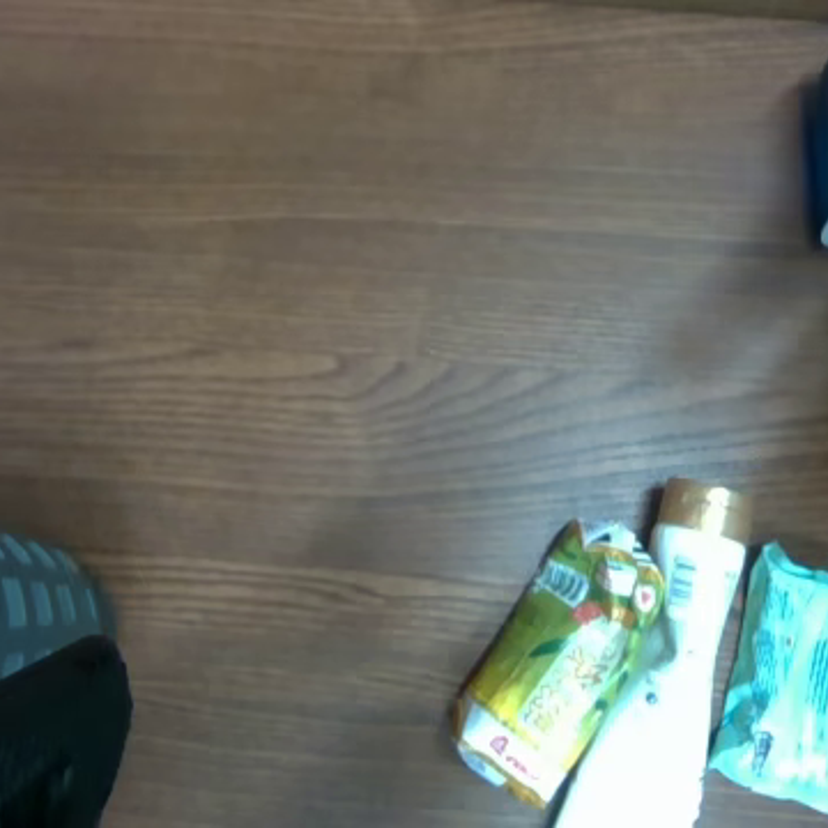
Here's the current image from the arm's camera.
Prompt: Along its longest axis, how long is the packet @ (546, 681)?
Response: 14 centimeters

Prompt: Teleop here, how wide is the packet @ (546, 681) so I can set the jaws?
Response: 7 centimeters

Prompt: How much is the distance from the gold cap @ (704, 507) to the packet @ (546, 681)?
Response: 12 centimeters

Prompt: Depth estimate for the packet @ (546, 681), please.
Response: 36 centimeters

